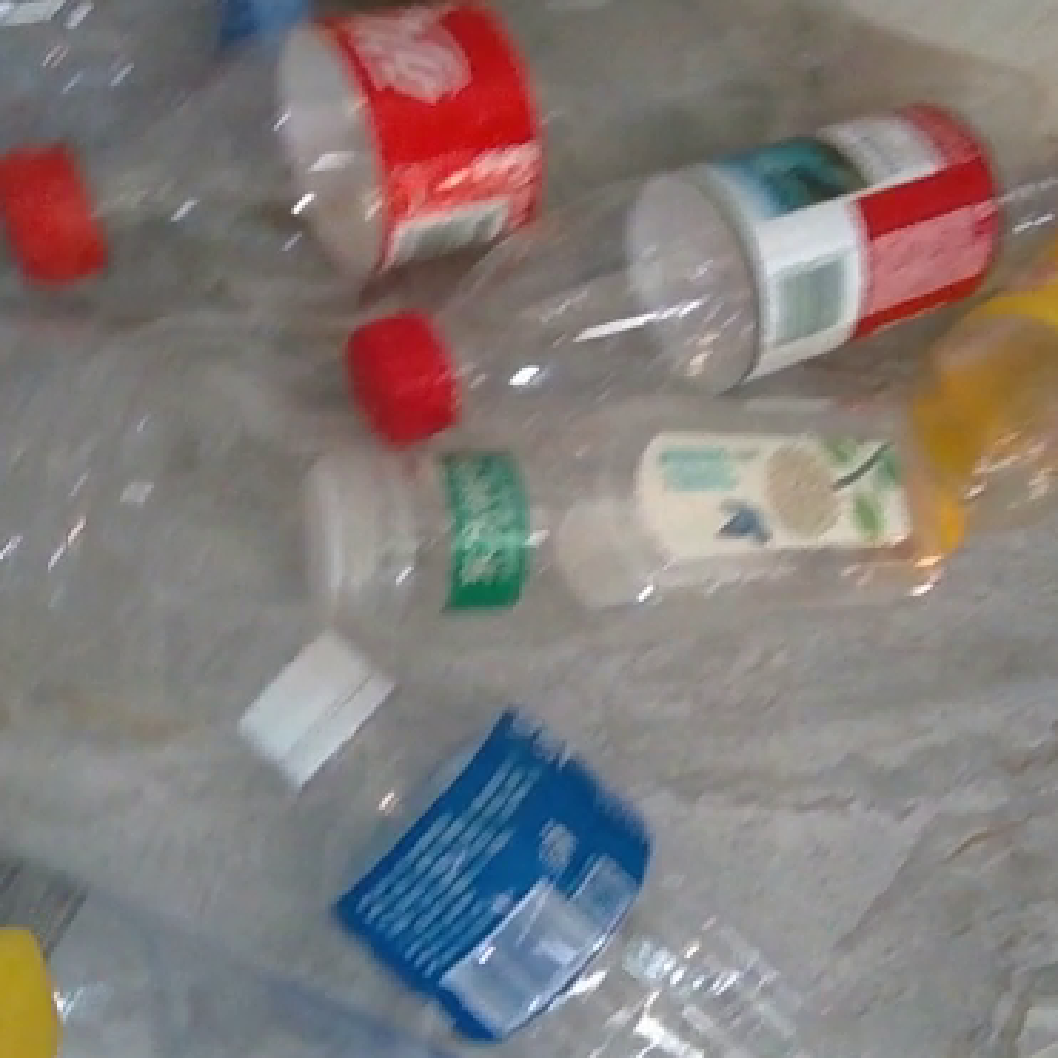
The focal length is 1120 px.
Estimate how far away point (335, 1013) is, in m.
0.241
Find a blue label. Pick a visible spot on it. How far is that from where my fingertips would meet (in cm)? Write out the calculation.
Where the fingertips would meet: pixel (605, 993), depth ≈ 9.3 cm
Blue label: pixel (503, 891), depth ≈ 22.7 cm
Forward = object depth − fingertip depth = 22.7 − 9.3 = 13.4 cm
Right of the fingertips ≈ -1.9 cm
Down from the fingertips ≈ 3.0 cm
Distance = √(forward² + right² + down²) = √(13.4² + (-1.9)² + 3.0²) = 13.9 cm
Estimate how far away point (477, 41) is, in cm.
27.8
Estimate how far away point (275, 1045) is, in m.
0.230
